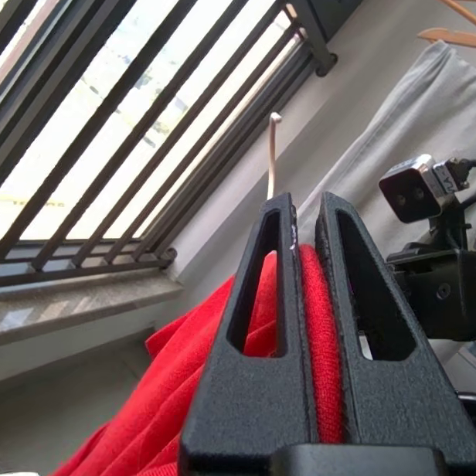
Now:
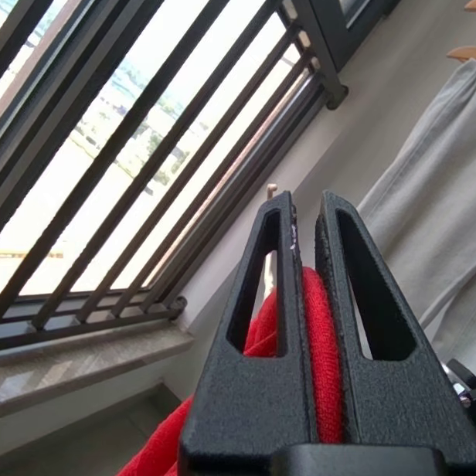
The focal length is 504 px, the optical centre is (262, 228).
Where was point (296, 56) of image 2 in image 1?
[286, 23]
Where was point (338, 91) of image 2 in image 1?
[326, 59]
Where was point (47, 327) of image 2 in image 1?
[45, 269]
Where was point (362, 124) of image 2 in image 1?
[349, 91]
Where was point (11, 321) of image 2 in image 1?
[13, 261]
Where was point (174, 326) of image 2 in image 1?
[164, 275]
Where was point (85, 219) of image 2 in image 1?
[81, 173]
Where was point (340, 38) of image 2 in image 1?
[329, 8]
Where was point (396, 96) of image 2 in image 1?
[382, 66]
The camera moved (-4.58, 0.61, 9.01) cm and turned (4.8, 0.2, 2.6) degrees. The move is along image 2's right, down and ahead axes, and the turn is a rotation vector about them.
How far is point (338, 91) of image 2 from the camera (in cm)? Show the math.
Same point in image 1: (326, 59)
Lens distortion: small
With the camera's turn undone = (326, 59) rotated by (-4.8, -0.2, -2.6) degrees = (316, 102)
Disparity in x = 316 - 338 = -22 px
Pixels from centre = 316 - 262 = 54 px
Depth = (focal length · move right - pixels from centre · move ahead) / disparity = (504 · (-4.58) - 54 · 9.01) / (-22) = (-2308.32 - 486.54) / (-22) = -2794.86 / (-22) = 127.0 cm
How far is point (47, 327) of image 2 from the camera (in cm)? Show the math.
Same point in image 1: (45, 269)
Lens distortion: small
With the camera's turn undone = (45, 269) rotated by (-4.8, -0.2, -2.6) degrees = (44, 322)
Disparity in y = 322 - 327 = -5 px, too small to triangulate
Estimated depth ≈ 94.3 cm
